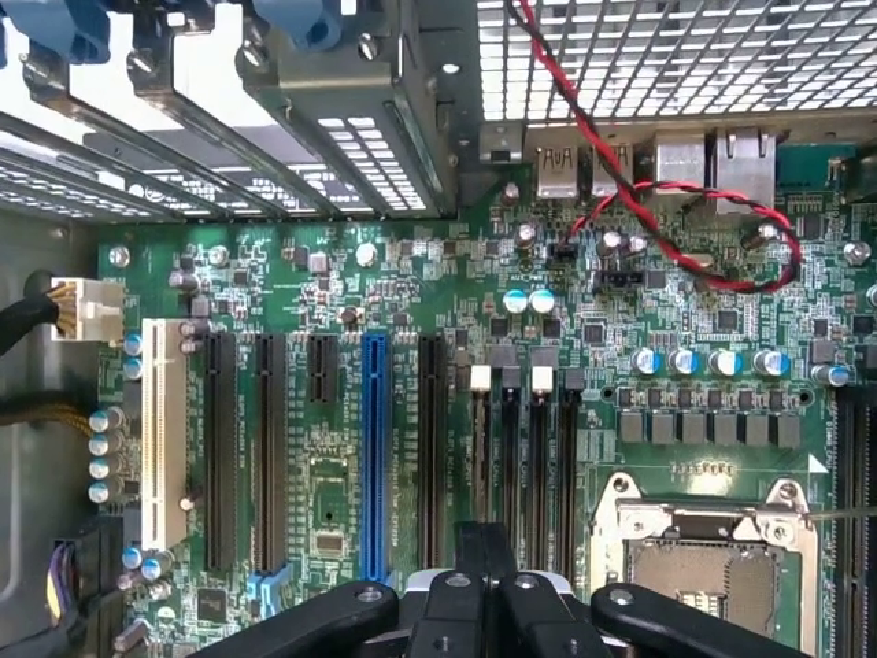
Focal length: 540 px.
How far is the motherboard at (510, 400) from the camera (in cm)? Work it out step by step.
True size ~ 27.4 cm
Endpoints: (101, 402), (836, 400)
Apparent size = sqrt((836 - 101)**2 + (402 - 400)**2) = 735 px
Distance = focal length * true size / apparent size = 540 * 27.4 / 735 = 20.1 cm
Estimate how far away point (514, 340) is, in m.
0.197
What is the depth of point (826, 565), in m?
0.185
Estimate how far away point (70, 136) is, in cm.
12.1
